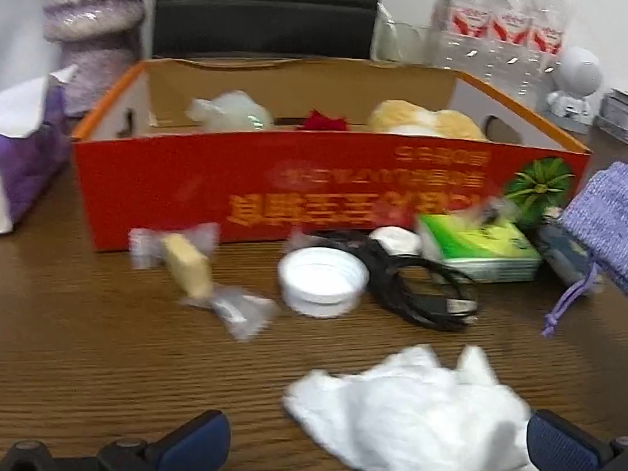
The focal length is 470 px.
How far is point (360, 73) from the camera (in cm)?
43.0
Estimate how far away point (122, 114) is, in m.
0.289
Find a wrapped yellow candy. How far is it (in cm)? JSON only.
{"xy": [185, 267], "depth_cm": 21.3}
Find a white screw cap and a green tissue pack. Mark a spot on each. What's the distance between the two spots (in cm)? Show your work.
White screw cap: at (323, 286), depth ≈ 22.3 cm
Green tissue pack: at (476, 248), depth ≈ 26.5 cm
Offset in the image plane ≈ 8.6 cm
Depth offset = 26.5 − 22.3 = 4.2 cm
Distance = √(offset in the image plane² + depth offset²) = √(8.6² + 4.2²) = 9.6 cm
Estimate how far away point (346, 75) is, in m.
0.429
